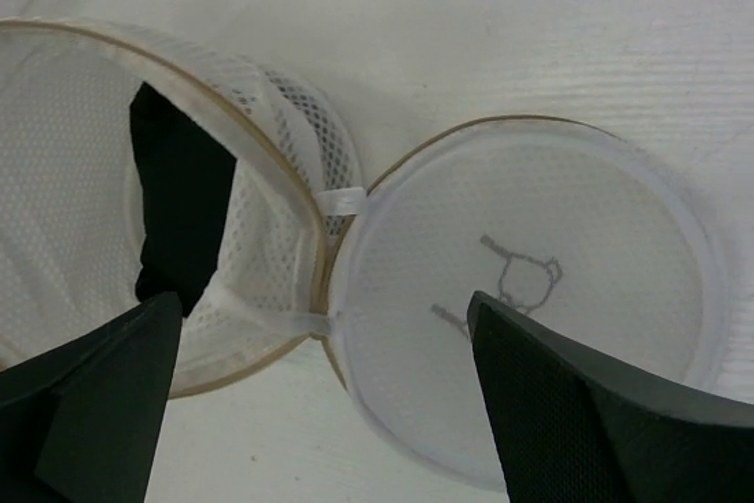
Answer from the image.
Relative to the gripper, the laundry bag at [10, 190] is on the left.
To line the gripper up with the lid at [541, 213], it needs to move 0.096 metres right.
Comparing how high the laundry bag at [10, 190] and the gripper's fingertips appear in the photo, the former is higher.
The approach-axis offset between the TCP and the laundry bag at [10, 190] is 0.086 metres.
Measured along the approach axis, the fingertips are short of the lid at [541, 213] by 0.072 metres.
